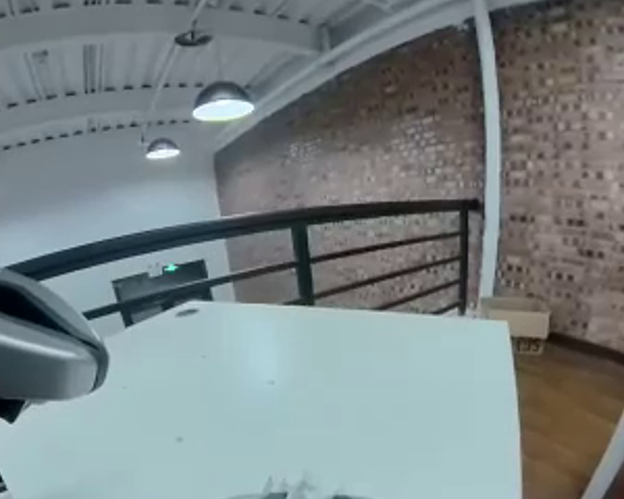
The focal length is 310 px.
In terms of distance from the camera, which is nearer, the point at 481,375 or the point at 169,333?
the point at 481,375

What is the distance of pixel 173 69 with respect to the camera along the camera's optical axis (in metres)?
3.703

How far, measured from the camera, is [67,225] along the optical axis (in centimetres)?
460.0

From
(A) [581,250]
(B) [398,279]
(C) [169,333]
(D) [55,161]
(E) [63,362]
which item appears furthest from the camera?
(D) [55,161]

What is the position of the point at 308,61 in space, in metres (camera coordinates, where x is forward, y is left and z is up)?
(3.524, 0.034, 2.131)

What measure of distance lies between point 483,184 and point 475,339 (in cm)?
216.4

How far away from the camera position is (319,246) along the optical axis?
3.936 meters

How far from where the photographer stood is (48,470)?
21.7 centimetres

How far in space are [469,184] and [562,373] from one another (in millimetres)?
1486

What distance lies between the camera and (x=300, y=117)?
3.860m

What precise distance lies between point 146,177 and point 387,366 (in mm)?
5998

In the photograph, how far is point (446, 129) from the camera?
7.949ft

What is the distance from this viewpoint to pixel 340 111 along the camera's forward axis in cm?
332.6

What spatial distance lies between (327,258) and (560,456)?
1.368m

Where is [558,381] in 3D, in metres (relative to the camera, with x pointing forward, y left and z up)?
(1.400, -1.404, -0.654)

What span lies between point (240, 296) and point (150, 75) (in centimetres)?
414.8

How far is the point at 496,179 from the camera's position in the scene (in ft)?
6.622

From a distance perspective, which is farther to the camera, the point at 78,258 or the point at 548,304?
the point at 548,304

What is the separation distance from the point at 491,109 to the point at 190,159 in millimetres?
5202

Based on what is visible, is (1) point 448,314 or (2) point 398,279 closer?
(1) point 448,314

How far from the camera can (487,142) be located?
6.674 feet

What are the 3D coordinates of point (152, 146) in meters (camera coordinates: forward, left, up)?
(4.286, 2.184, 1.525)

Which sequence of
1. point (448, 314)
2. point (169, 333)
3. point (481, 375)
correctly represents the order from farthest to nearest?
point (448, 314)
point (169, 333)
point (481, 375)
